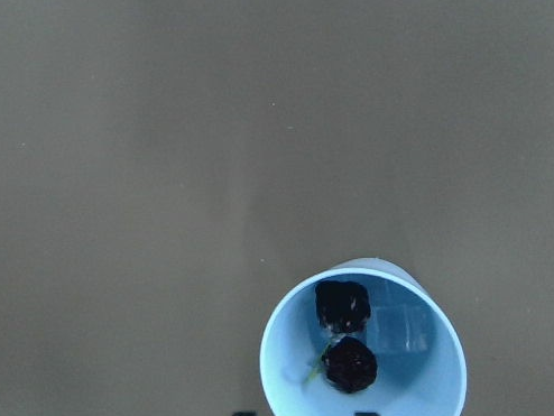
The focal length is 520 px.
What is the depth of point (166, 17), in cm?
30.9
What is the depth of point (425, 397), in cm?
21.6
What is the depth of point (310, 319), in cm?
25.4
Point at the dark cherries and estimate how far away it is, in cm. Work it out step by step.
Pixel: (345, 340)
Endpoints: (331, 384), (367, 348)
Size in pixels = √((367 - 331)² + (384 - 348)²) = 51 px
Actual size ≈ 2.3 cm
Distance = focal length × actual size / size in pixels = 520 × 2.3 / 51 = 23.5 cm
